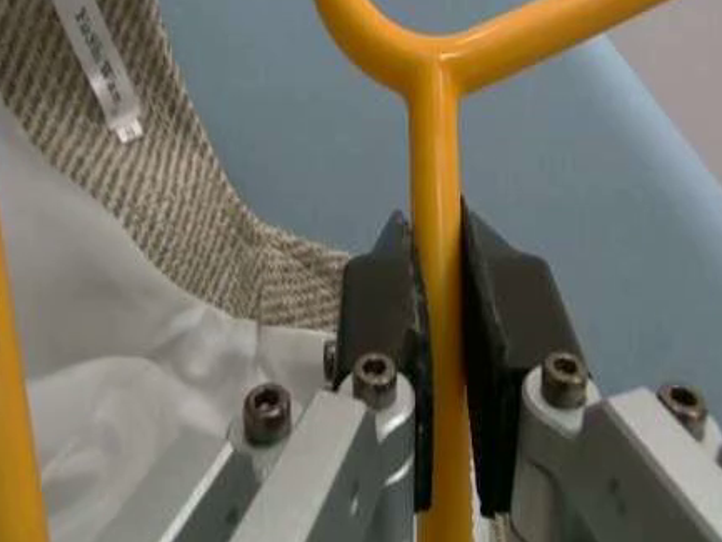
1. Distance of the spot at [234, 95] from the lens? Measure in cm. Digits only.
63.4
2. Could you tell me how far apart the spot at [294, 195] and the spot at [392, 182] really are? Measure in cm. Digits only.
11.6
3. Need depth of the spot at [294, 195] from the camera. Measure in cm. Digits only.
60.4
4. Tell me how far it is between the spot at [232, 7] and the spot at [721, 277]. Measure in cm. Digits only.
54.3
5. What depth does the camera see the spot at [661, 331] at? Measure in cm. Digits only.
46.3
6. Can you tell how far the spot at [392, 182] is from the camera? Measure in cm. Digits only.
55.9
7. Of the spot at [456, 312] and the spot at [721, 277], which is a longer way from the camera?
spot at [721, 277]
